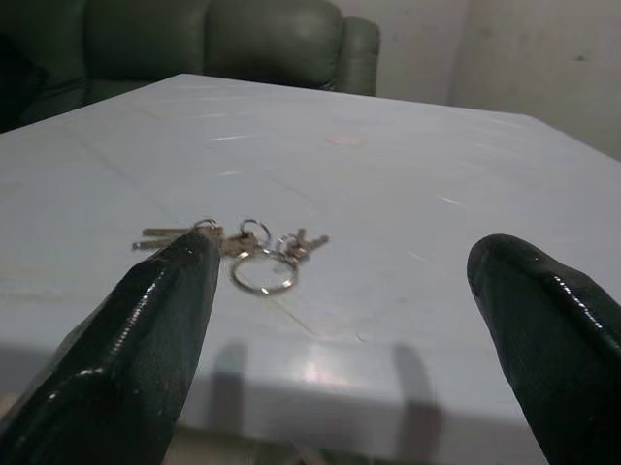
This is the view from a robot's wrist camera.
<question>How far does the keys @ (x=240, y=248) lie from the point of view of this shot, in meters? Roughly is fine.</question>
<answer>0.26</answer>
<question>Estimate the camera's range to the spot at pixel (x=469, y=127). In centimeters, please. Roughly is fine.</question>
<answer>69</answer>
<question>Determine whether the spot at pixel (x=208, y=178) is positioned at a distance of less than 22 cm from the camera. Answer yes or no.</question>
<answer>No</answer>
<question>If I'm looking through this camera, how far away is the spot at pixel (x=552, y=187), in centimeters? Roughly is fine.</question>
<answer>43</answer>
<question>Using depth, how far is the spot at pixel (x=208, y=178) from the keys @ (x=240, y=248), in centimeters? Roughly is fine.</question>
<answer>13</answer>
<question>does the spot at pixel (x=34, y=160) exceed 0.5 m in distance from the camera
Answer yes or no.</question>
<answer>No</answer>
